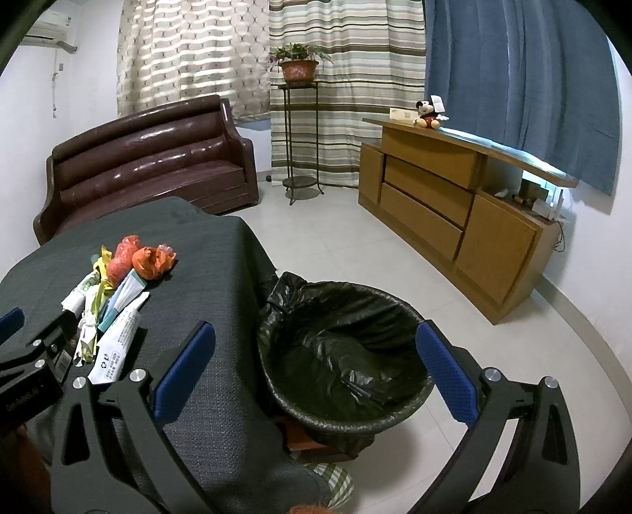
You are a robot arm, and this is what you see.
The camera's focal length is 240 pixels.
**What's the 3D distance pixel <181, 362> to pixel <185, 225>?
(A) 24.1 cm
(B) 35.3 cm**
(B) 35.3 cm

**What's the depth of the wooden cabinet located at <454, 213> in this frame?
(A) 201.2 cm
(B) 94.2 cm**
(B) 94.2 cm

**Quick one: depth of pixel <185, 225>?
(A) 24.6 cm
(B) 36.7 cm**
(B) 36.7 cm

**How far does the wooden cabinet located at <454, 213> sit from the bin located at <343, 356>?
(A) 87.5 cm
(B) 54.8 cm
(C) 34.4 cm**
(A) 87.5 cm

